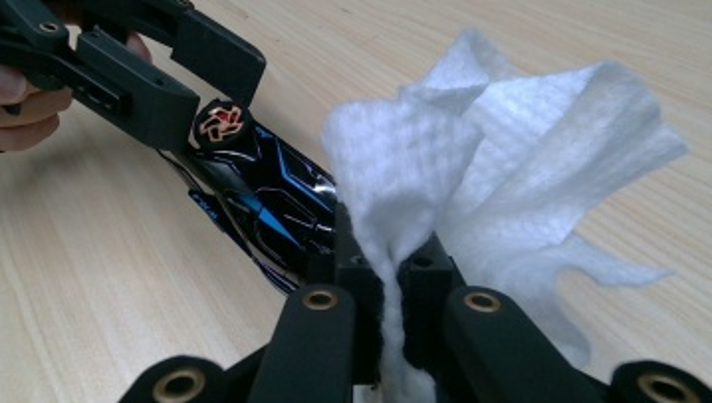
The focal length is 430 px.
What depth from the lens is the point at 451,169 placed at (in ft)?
0.296

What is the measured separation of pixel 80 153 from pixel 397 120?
0.232 metres

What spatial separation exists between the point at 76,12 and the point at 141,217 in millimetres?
97

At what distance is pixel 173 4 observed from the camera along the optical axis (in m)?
0.170

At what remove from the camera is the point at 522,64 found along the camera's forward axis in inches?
10.41

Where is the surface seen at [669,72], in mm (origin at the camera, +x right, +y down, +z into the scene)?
(176, -72, 250)

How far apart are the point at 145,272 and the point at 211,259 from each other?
3.1 centimetres

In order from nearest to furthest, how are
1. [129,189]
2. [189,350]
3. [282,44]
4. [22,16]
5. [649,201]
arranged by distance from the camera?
[22,16] < [189,350] < [649,201] < [129,189] < [282,44]

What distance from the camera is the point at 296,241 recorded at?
127 mm

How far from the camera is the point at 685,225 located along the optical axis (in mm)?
190

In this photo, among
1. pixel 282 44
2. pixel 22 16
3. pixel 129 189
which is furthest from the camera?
pixel 282 44

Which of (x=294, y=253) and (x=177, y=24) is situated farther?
(x=177, y=24)

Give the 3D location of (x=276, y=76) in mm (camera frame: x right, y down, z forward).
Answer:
(-52, -81, 277)

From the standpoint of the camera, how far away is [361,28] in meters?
0.304

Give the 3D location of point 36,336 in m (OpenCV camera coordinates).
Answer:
(-0.137, 0.058, 0.177)

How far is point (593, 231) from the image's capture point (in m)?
0.190

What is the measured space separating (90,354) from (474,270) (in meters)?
0.159

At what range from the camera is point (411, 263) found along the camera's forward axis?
8.2 centimetres

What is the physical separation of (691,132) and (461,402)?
0.738 feet

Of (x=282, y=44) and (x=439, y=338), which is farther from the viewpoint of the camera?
(x=282, y=44)

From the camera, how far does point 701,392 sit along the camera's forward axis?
5.6cm

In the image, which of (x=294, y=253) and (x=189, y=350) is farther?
(x=189, y=350)

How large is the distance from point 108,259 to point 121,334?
0.042 metres
